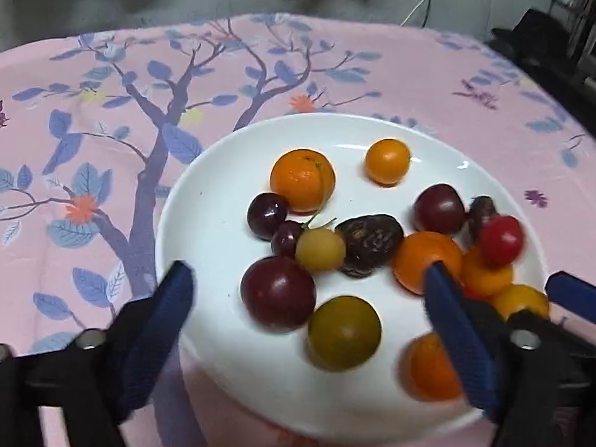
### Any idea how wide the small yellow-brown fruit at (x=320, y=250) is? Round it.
approximately 3 centimetres

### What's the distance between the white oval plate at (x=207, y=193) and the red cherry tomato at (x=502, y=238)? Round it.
approximately 19 centimetres

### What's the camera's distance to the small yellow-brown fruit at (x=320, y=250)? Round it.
approximately 19 centimetres

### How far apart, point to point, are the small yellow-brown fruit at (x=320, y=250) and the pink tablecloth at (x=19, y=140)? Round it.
approximately 30 centimetres

